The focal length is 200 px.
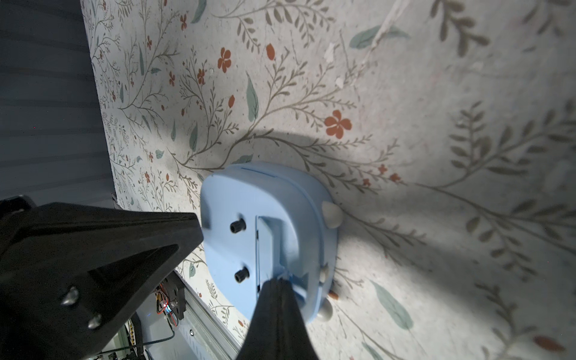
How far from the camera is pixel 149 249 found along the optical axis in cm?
11.7

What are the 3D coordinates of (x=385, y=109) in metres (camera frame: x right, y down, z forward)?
(0.049, -0.029, 0.094)

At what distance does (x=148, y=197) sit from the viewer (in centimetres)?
34.6

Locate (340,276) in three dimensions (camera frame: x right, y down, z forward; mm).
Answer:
(39, 58, 126)

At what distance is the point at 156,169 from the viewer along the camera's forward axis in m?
0.295

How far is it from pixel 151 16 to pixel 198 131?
5.35 inches

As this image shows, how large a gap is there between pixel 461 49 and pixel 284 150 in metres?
0.093

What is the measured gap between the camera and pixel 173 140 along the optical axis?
0.792 feet

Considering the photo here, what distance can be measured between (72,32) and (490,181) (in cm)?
69.8

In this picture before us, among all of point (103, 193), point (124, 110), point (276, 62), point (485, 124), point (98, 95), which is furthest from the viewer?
point (103, 193)

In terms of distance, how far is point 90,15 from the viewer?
37.5 cm

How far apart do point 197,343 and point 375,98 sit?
388 millimetres

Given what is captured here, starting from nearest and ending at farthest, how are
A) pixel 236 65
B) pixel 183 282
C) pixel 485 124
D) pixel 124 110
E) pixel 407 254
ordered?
pixel 485 124 → pixel 407 254 → pixel 236 65 → pixel 183 282 → pixel 124 110

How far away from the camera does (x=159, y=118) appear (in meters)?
0.257

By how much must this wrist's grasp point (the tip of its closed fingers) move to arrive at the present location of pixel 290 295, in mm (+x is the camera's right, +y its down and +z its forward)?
(4, -6, -14)

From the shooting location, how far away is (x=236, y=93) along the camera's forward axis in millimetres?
156

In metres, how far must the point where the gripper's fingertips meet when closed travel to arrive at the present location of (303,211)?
0.037

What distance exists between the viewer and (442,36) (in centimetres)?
7.7

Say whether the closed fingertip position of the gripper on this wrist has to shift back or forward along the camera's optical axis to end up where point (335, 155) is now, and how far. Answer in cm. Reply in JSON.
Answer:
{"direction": "forward", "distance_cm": 1.8}

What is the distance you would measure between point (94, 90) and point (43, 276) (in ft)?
1.857

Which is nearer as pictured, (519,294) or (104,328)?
(519,294)

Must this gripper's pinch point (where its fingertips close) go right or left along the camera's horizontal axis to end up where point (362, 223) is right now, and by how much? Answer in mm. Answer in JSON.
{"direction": "right", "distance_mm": 45}

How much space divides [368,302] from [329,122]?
0.100 m

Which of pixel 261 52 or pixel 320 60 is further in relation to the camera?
pixel 261 52

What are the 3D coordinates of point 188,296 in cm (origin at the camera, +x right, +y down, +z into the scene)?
(-14.0, 17.3, 31.1)

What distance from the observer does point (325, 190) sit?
119mm

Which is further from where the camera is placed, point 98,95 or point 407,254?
point 98,95
